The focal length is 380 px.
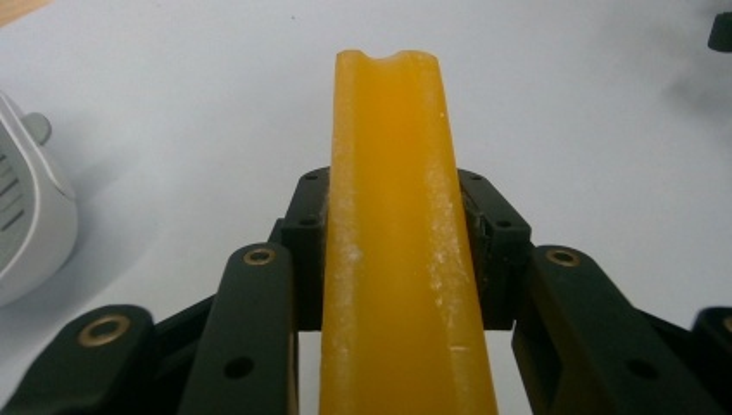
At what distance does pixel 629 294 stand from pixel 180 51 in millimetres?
329

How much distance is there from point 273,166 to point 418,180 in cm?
15.9

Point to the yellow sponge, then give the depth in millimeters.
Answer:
[399, 242], 83 millimeters

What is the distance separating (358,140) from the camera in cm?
9.7

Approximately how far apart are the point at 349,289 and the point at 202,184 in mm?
181

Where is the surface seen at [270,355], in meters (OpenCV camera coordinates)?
(-0.014, 0.022, 0.054)

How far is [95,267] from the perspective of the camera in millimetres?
208

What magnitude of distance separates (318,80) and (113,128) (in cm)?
13.7

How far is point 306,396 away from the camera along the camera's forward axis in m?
0.188

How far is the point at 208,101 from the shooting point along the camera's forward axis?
0.816 ft

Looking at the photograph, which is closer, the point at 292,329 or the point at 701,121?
the point at 292,329

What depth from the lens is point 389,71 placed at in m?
0.117

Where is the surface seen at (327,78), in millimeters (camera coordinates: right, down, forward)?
(-25, -88, 256)

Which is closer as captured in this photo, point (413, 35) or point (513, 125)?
point (513, 125)

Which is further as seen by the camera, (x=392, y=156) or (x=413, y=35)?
(x=413, y=35)

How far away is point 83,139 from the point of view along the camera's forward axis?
0.236m

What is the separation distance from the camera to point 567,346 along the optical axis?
5.9 centimetres

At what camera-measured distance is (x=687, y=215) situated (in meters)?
0.232
